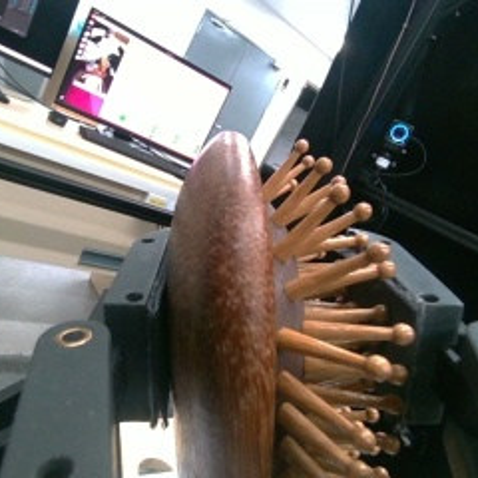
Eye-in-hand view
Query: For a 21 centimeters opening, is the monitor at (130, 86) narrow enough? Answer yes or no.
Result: no
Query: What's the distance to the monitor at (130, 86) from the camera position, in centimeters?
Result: It's about 161.6 centimeters away.
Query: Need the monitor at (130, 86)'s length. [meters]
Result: 0.588 meters end to end.
